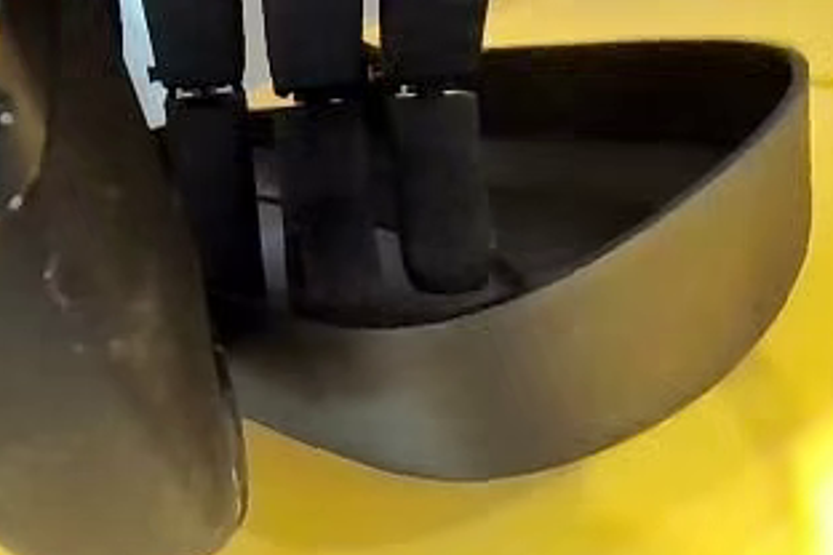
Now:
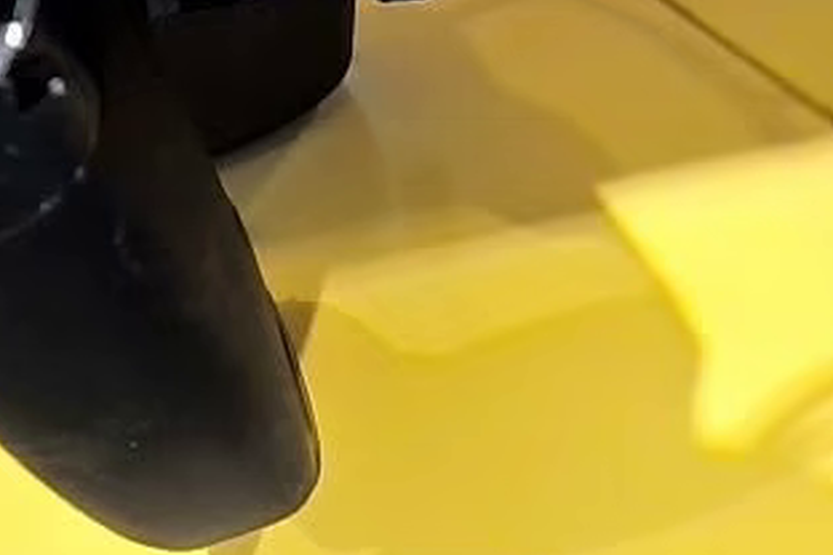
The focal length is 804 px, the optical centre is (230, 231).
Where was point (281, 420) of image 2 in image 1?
on the gripper
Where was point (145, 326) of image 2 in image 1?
on the gripper
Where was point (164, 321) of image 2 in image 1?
on the gripper
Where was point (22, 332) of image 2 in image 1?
on the gripper
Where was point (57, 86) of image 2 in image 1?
on the gripper
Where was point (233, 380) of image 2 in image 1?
on the gripper
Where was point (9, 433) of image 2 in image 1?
on the gripper
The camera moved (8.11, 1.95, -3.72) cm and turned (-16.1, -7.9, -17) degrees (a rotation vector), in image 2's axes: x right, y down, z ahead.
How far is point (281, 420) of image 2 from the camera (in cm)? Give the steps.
In image 1: it moves with the camera, so can't triangulate
Estimated depth ≈ 7.5 cm
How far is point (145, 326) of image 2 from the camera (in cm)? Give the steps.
In image 1: it moves with the camera, so can't triangulate
Estimated depth ≈ 6.2 cm
